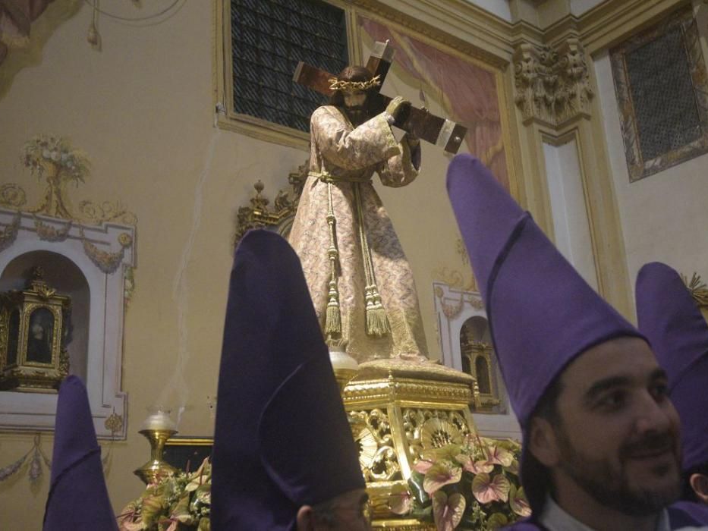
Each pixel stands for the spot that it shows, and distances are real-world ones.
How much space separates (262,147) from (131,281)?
1.51m

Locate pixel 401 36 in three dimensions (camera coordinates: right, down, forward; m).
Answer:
(0.42, -2.04, 6.84)

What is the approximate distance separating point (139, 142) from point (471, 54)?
3832 millimetres

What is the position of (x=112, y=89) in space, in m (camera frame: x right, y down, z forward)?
(-1.52, -1.10, 4.85)

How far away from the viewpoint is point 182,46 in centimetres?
532

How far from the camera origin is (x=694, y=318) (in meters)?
1.54

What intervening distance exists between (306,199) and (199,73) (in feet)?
8.07

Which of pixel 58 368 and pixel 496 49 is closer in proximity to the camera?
pixel 58 368

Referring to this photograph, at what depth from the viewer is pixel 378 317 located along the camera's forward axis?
296cm

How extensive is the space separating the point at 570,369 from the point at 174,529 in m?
1.70

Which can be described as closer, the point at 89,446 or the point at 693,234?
the point at 89,446

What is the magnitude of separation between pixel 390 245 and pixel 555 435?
2252 mm

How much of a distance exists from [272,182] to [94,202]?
134 cm

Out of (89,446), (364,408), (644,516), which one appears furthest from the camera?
(364,408)

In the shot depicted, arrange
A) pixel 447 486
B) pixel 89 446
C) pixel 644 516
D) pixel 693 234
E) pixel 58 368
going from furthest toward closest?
pixel 693 234 > pixel 58 368 > pixel 447 486 > pixel 89 446 > pixel 644 516

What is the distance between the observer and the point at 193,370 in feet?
15.1

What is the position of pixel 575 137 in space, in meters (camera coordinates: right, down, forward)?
(2.21, -1.27, 7.65)

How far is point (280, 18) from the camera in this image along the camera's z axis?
6.19 meters

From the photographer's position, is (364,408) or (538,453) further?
(364,408)

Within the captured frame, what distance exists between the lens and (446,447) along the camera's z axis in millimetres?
2365

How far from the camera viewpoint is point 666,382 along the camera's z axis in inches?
39.9

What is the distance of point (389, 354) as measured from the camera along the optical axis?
298cm

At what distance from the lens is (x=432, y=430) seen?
105 inches
